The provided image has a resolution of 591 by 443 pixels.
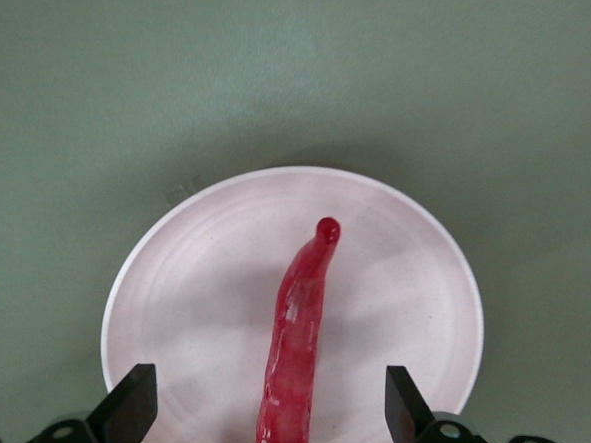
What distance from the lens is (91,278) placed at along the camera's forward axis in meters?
0.206

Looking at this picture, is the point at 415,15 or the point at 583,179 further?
the point at 583,179

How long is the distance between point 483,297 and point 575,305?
0.196 ft

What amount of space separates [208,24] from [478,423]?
28.1 cm

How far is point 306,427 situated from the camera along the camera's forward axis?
0.214 m

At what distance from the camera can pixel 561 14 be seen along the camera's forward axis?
19.5 centimetres

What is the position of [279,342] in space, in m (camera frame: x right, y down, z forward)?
(-0.008, 0.063, 0.202)

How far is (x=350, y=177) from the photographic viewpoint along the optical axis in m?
0.180

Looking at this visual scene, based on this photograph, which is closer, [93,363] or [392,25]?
[392,25]

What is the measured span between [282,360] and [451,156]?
0.461ft

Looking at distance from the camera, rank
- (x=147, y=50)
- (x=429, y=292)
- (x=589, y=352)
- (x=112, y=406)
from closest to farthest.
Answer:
(x=112, y=406) → (x=147, y=50) → (x=429, y=292) → (x=589, y=352)

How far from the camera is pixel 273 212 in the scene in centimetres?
20.1

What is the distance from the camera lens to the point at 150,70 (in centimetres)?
18.5

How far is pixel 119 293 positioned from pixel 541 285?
0.235 meters

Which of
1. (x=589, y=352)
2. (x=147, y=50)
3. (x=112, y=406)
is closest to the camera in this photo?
(x=112, y=406)

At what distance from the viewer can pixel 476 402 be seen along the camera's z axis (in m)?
0.241

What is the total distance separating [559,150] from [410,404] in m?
0.172

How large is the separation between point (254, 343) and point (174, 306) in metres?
0.049

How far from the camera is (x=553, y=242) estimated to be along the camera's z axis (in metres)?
0.222

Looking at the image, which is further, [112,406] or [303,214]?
[303,214]

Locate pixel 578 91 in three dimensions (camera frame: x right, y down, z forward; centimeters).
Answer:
(15.0, -6.9, 20.4)

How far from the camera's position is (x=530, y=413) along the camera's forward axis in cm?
24.6

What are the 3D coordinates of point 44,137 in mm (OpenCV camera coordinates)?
(-122, -41, 189)
